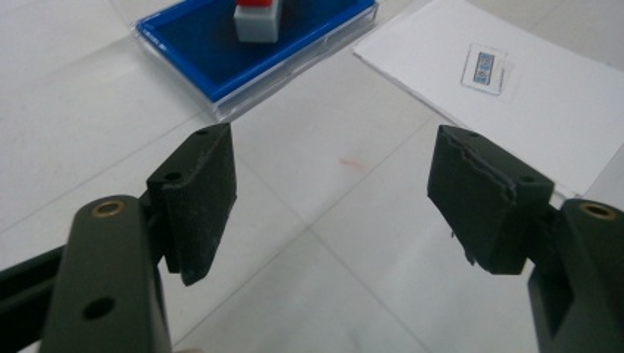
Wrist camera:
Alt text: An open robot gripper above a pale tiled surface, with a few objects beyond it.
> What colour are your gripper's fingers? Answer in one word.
Black
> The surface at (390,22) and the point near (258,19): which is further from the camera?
surface at (390,22)
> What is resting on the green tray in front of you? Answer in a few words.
The tray is blue; a grey-and-red block.
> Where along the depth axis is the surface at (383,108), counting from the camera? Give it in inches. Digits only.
7.3
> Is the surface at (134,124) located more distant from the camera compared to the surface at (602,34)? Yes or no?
No.
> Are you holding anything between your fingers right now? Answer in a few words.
No, the gripper is empty.
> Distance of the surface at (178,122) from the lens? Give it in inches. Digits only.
7.0
